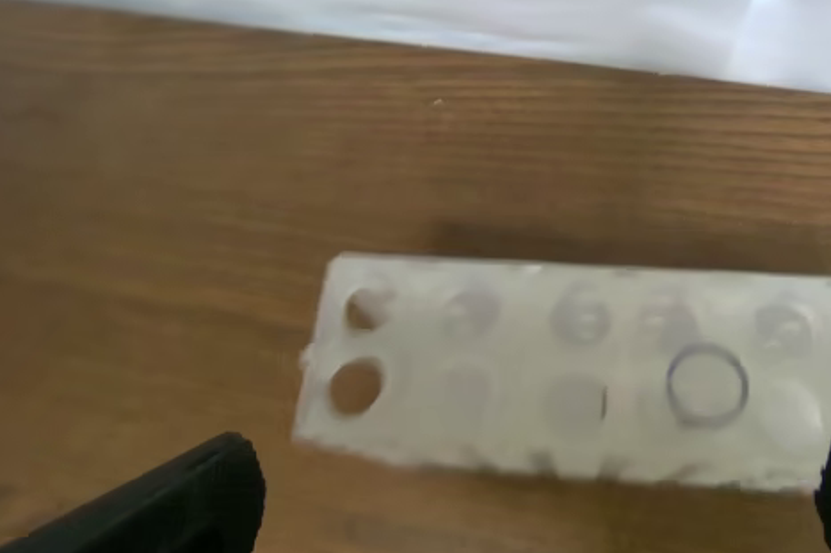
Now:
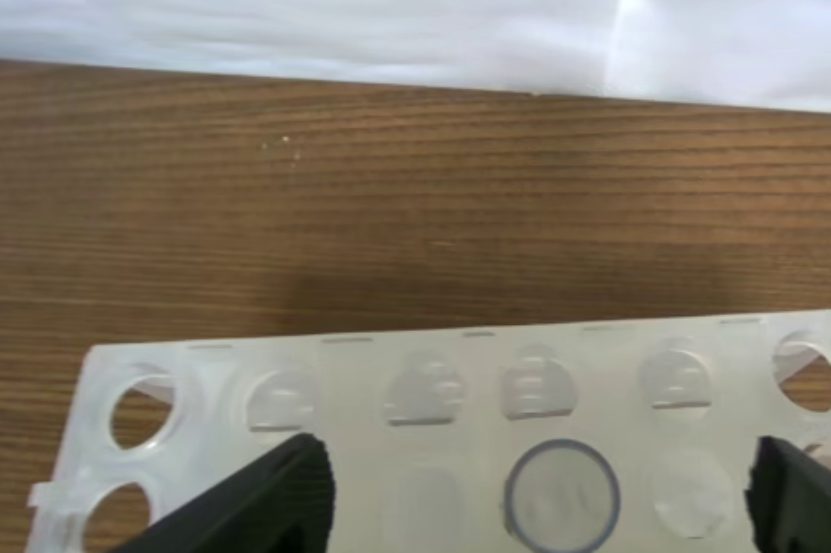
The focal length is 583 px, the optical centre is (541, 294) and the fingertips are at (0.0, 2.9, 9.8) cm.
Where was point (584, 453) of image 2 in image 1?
[722, 358]
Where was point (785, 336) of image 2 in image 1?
out of view
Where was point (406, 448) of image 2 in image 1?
[565, 357]
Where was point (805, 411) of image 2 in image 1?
out of view
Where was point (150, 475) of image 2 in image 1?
[382, 352]
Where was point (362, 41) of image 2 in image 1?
[514, 20]
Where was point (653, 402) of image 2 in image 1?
[763, 346]
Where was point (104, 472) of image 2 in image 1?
[347, 345]
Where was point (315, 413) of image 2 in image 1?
[496, 322]
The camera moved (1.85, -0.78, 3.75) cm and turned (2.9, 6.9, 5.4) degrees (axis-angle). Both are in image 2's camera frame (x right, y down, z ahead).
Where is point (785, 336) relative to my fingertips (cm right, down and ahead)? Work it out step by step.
In image 1: out of view, so can't triangulate
Depth by eye: about 13.7 cm
Right of the camera = (x - centre x) * depth / focal length = (785 - 541) * 13.7 / 583 = 5.7 cm
Down from the camera = (y - centre y) * depth / focal length = (336 - 294) * 13.7 / 583 = 1.0 cm
Offset = (right, down, depth) - fingertips = (5.7, 1.0, 13.7) - (0.0, 2.9, 9.8) = (5.7, -1.9, 3.9) cm
Would closing now pinch that exact spot? no
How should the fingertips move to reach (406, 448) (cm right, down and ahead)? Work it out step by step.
In image 1: (565, 357)
Lens distortion: small
With the camera's turn undone = (565, 357) rotated by (-2.9, -6.9, -5.4) degrees = (502, 388)
Shift in x = 502 - 406 = 96 px
Pixels from centre = 502 - 541 = -39 px
Depth = (focal length * move right - pixels from centre * move ahead) / shift = (583 * 1.85 - (-39) * 3.75) / 96 = (1078.55 - (-146.25)) / 96 = 1224.8 / 96 = 12.8 cm
Right of the camera = (x - centre x) * depth / focal length = (406 - 541) * 12.8 / 583 = -3.0 cm
Down from the camera = (y - centre y) * depth / focal length = (448 - 294) * 12.8 / 583 = 3.4 cm
Offset = (right, down, depth) - fingertips = (-3.0, 3.4, 12.8) - (0.0, 2.9, 9.8) = (-3.0, 0.5, 3.0) cm
Would closing now pinch that exact spot? no
